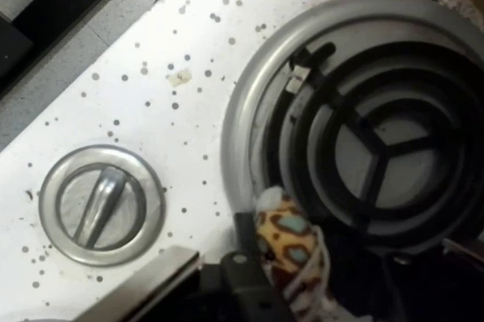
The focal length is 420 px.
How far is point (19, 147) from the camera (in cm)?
18.2
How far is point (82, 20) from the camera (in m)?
0.735
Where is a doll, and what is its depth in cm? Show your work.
Pixel: (290, 237)
Endpoints: (263, 266), (328, 252)
Size in pixels = √((328 − 263)² + (266 − 252)²) = 66 px
Real size ≈ 2.1 cm
Distance from the camera = focal length × real size ÷ size in pixels = 420 × 2.1 ÷ 66 = 13.4 cm
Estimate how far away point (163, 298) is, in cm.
10.6
